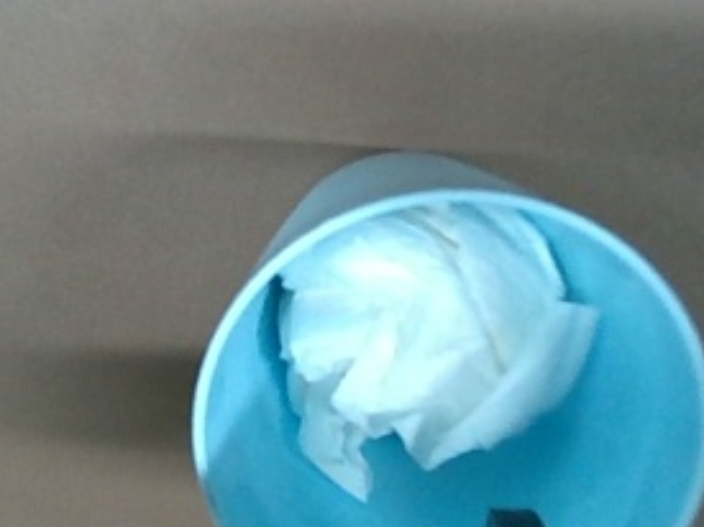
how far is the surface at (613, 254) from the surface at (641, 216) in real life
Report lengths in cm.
Approximately 6.4 centimeters.
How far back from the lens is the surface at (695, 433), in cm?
Approximately 16.2 centimeters.
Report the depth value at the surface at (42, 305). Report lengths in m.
Approximately 0.228 meters.
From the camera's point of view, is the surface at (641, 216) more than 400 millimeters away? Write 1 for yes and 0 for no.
0
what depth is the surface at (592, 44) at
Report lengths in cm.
Approximately 21.7 centimeters.
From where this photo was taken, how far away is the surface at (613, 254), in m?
Approximately 0.170 meters.
